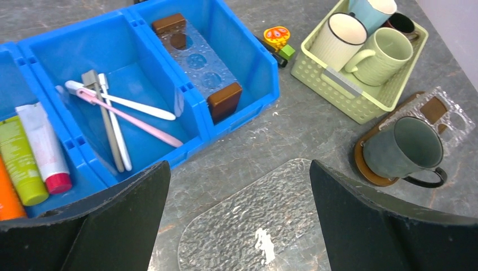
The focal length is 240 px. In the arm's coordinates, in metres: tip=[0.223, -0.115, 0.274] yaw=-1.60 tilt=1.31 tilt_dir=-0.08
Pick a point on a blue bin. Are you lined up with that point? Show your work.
Blue bin: pixel (241, 52)
Spot straight below the gripper: (209, 216)
Offset right in the image ≈ 0.038 m
Offset up in the image ≈ 0.273 m
Image right, in the arm's axes = (cos(yaw), sin(yaw)) = (cos(-1.60), sin(-1.60)) = (-0.029, -1.000)
Image up, in the arm's axes = (-sin(yaw), cos(yaw)) = (1.000, -0.029)
Move = offset right × image right + offset up × image up = 0.038 × (-0.029, -1.000) + 0.273 × (1.000, -0.029) = (0.272, -0.046) m
Goal = tip + move = (0.223, -0.115) + (0.272, -0.046) = (0.495, -0.161) m
Length of the move = √(0.272² + (-0.046)²) = 0.276 m
Lined up (within 0.02 m)? 0.276 ≥ 0.02, so no
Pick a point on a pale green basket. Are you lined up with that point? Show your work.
Pale green basket: pixel (364, 101)
Spot straight below the gripper: (209, 216)
Offset right in the image ≈ 0.275 m
Offset up in the image ≈ 0.202 m
Image right, in the arm's axes = (cos(yaw), sin(yaw)) = (cos(-1.60), sin(-1.60)) = (-0.029, -1.000)
Image up, in the arm's axes = (-sin(yaw), cos(yaw)) = (1.000, -0.029)
Move = offset right × image right + offset up × image up = 0.275 × (-0.029, -1.000) + 0.202 × (1.000, -0.029) = (0.194, -0.281) m
Goal = tip + move = (0.223, -0.115) + (0.194, -0.281) = (0.417, -0.396) m
Length of the move = √(0.194² + (-0.281)²) = 0.341 m
Lined up (within 0.02 m)? 0.341 ≥ 0.02, so no
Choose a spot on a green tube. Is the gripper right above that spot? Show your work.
Green tube: pixel (18, 159)
Spot straight below the gripper: (209, 216)
Offset right in the image ≈ -0.274 m
Offset up in the image ≈ 0.069 m
Image right, in the arm's axes = (cos(yaw), sin(yaw)) = (cos(-1.60), sin(-1.60)) = (-0.029, -1.000)
Image up, in the arm's axes = (-sin(yaw), cos(yaw)) = (1.000, -0.029)
Move = offset right × image right + offset up × image up = -0.274 × (-0.029, -1.000) + 0.069 × (1.000, -0.029) = (0.077, 0.272) m
Goal = tip + move = (0.223, -0.115) + (0.077, 0.272) = (0.300, 0.157) m
Length of the move = √(0.077² + 0.272²) = 0.283 m
Lined up (within 0.02 m)? 0.283 ≥ 0.02, so no
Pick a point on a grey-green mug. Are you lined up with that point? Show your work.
Grey-green mug: pixel (408, 143)
Spot straight below the gripper: (209, 216)
Offset right in the image ≈ 0.346 m
Offset up in the image ≈ 0.121 m
Image right, in the arm's axes = (cos(yaw), sin(yaw)) = (cos(-1.60), sin(-1.60)) = (-0.029, -1.000)
Image up, in the arm's axes = (-sin(yaw), cos(yaw)) = (1.000, -0.029)
Move = offset right × image right + offset up × image up = 0.346 × (-0.029, -1.000) + 0.121 × (1.000, -0.029) = (0.111, -0.350) m
Goal = tip + move = (0.223, -0.115) + (0.111, -0.350) = (0.334, -0.465) m
Length of the move = √(0.111² + (-0.350)²) = 0.367 m
Lined up (within 0.02 m)? 0.367 ≥ 0.02, so no
